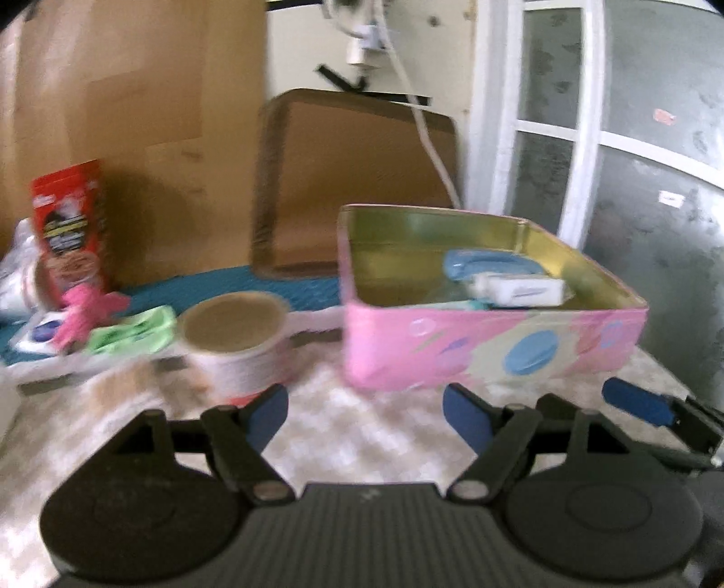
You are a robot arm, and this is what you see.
Of the green packet at <131, 332> and the blue pouch at <488, 267>, the shallower in depth is the green packet.
Comparing the tape roll at <235, 343> with the white packet at <520, 289>, the nearer to the camera is the tape roll.
Judging by eye, the pink tin at <493, 348> is 234 mm from the camera.
